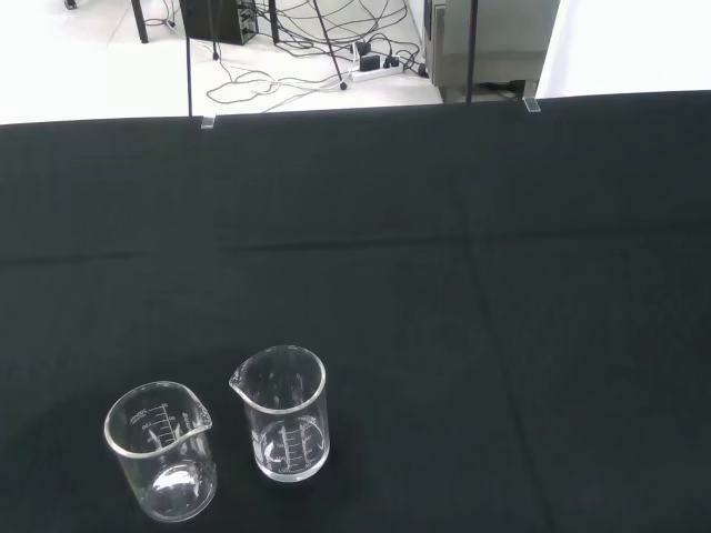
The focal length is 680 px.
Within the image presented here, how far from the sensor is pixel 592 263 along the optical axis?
2.501 feet

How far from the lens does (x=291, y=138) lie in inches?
38.98

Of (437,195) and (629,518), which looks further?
(437,195)

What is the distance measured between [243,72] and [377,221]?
184.6cm

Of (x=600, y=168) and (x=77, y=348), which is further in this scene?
(x=600, y=168)

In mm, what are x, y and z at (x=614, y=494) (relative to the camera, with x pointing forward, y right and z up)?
(547, 204, -182)

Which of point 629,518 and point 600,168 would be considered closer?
point 629,518

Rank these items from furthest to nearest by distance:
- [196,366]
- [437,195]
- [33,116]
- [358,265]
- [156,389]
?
1. [33,116]
2. [437,195]
3. [358,265]
4. [196,366]
5. [156,389]

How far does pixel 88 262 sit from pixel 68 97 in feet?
5.949

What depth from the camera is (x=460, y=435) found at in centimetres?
59.2

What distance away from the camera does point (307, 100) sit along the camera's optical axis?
7.653ft

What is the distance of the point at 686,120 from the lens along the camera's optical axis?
0.999 metres

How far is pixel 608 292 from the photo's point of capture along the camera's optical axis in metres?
0.726

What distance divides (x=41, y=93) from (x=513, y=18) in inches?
63.20

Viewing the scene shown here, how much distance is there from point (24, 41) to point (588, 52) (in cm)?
224.3

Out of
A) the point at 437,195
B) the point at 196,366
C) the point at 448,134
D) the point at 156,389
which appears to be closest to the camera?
the point at 156,389

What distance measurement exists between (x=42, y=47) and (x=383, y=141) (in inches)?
87.94

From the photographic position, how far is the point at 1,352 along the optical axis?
68.0cm

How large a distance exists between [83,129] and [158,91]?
1.447m

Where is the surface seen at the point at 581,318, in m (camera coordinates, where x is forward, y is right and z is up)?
(0.698, 0.228, -0.052)

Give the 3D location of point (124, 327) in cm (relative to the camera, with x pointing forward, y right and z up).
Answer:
(70.3, -24.1, -6.1)

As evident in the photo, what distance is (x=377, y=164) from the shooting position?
36.60 inches

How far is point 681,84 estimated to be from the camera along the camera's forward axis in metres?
1.260
